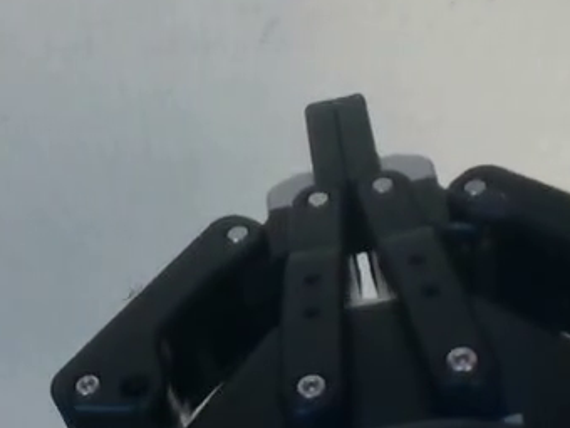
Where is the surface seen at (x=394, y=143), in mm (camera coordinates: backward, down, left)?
(-514, -35, -54)

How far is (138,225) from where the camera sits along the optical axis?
0.56m

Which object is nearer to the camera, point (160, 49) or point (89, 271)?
point (160, 49)

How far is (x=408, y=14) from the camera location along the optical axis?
1.563 ft

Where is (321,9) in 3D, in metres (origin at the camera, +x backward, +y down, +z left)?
(-0.477, -0.093, -0.016)

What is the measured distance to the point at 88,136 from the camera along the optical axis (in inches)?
20.62

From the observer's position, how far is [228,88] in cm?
50.3

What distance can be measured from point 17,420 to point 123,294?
140mm

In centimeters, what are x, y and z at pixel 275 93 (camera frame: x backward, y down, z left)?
(-50.3, -5.9, 0.5)

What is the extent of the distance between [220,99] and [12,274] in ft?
0.56

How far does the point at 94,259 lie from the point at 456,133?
8.28 inches

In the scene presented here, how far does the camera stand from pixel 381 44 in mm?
485

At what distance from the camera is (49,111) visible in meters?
0.52

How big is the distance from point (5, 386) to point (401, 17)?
1.127 ft

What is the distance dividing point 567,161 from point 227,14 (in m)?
0.18

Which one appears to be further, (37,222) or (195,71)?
(37,222)

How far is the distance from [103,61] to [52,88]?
0.03 metres

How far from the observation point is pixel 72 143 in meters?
0.53

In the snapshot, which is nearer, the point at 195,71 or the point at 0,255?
the point at 195,71

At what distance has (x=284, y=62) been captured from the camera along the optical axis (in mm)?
494

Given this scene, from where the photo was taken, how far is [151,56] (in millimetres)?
495
